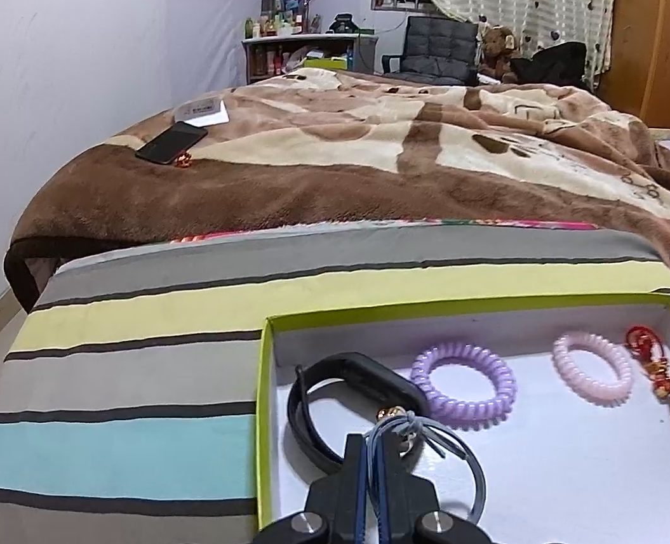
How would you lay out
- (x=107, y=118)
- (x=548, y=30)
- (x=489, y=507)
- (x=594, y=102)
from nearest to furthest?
(x=489, y=507) < (x=594, y=102) < (x=107, y=118) < (x=548, y=30)

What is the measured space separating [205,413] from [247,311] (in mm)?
76

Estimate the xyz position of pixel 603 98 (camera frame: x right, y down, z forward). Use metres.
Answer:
(1.565, -1.159, 1.803)

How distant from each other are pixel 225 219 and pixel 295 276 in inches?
10.58

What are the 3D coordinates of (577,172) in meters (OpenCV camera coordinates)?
(0.466, -0.218, 0.650)

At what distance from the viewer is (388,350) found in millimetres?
193

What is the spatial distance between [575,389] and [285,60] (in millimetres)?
2586

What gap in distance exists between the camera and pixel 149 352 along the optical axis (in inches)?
8.14

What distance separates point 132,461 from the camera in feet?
0.490

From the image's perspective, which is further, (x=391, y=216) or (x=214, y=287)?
(x=391, y=216)

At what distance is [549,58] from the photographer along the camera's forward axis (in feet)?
6.114

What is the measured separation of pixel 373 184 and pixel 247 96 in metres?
0.608

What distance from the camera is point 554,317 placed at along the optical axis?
0.658 ft

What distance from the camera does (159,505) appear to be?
5.21 inches

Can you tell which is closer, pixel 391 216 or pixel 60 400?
pixel 60 400

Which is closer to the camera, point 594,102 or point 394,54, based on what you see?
point 594,102

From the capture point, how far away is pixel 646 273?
0.280 meters

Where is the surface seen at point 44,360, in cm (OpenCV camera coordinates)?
(-19.3, 4.6, 20.0)

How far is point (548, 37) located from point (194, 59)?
81.53 inches

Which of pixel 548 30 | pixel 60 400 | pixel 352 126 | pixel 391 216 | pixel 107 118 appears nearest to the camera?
pixel 60 400

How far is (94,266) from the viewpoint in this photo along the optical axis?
28.4 centimetres

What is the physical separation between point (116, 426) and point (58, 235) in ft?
1.720

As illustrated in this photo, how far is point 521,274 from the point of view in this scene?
0.872 ft
